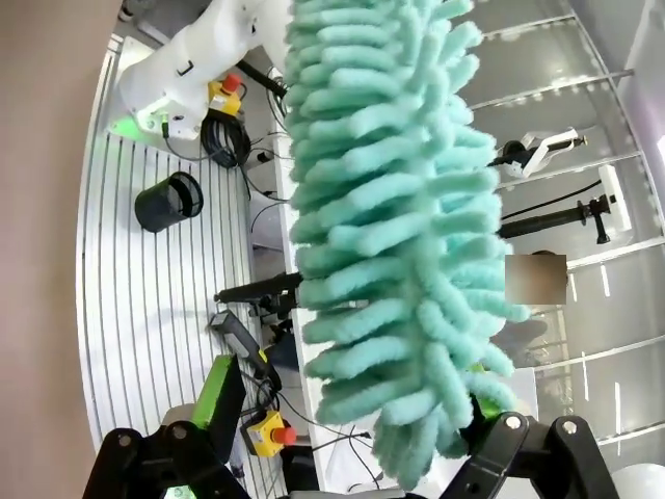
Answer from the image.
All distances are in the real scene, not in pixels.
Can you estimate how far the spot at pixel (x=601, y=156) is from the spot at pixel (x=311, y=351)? Approximately 2.237 m.
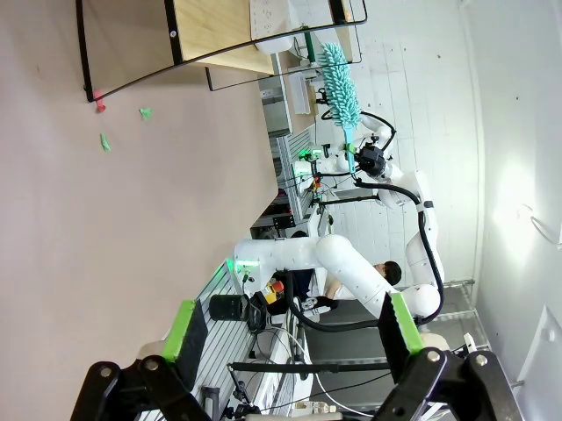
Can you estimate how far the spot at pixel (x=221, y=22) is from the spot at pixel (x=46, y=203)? Approximately 0.344 m.
